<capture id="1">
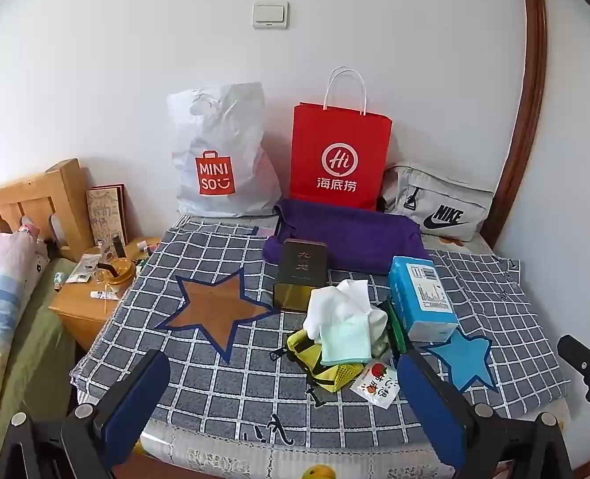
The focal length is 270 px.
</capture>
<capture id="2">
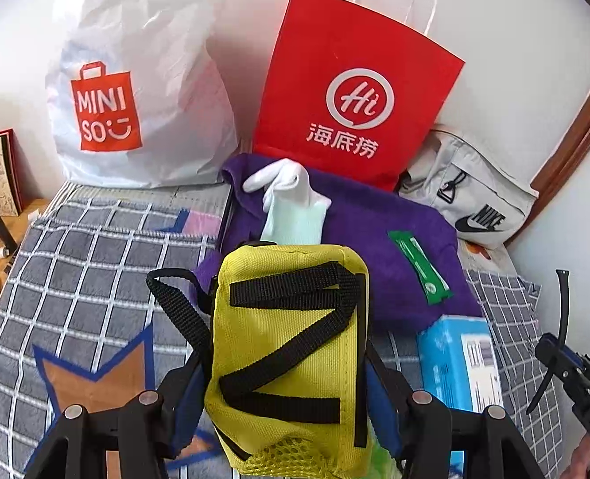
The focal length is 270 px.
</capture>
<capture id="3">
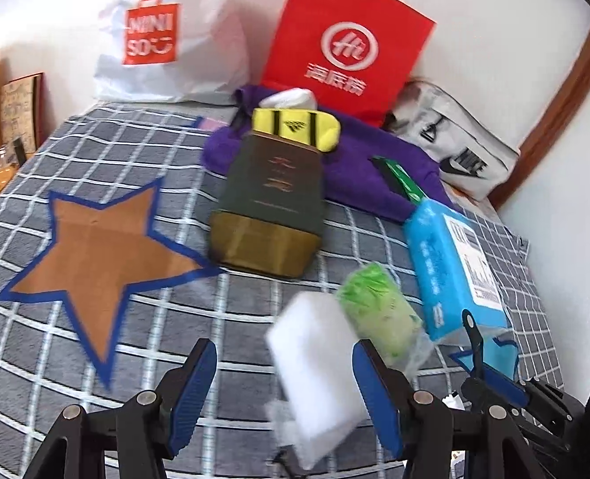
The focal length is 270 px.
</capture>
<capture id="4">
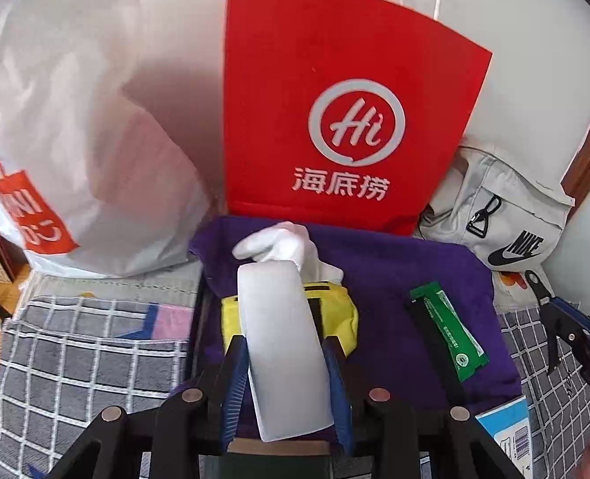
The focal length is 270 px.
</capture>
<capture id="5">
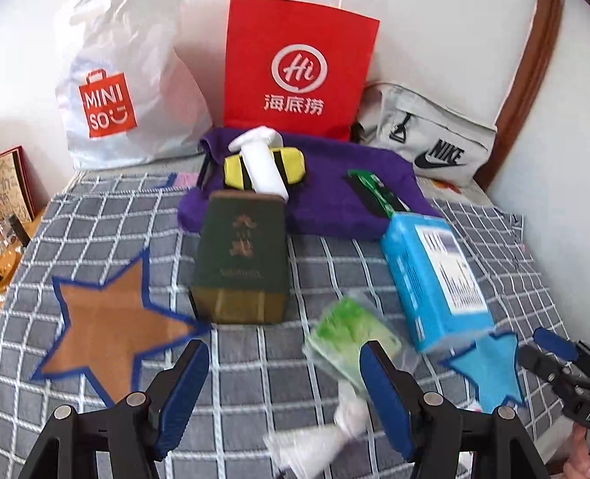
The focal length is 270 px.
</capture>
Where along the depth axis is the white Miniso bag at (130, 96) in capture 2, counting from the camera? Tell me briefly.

Around 7 in.

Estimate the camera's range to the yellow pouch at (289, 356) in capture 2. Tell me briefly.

Estimated at 4 in.

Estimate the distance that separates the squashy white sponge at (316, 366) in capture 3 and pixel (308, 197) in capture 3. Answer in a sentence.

I'd say 5 in.

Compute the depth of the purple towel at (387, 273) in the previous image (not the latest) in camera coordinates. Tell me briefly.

Around 12 in.

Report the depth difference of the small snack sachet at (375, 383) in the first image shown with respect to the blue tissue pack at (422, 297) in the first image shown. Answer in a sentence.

My estimate is -3 in.

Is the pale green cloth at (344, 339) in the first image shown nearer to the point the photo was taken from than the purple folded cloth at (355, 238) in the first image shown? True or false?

True

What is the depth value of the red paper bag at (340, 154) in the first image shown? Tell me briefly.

Close to 24 in.

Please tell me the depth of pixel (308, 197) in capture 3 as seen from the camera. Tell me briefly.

Depth: 8 in.

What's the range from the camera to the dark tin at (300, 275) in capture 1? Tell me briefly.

Roughly 16 in.

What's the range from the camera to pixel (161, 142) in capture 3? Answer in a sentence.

The camera is 11 in from pixel (161, 142) in capture 3.

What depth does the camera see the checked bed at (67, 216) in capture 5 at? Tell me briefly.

Estimated at 11 in.

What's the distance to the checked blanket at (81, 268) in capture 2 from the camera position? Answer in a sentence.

I'd estimate 9 in.

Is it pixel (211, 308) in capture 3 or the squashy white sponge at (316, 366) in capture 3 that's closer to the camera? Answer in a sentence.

The squashy white sponge at (316, 366) in capture 3 is nearer the lens.

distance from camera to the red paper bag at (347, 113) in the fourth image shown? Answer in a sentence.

It's about 8 in away.

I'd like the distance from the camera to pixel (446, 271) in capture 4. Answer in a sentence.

Pixel (446, 271) in capture 4 sits about 12 in away.

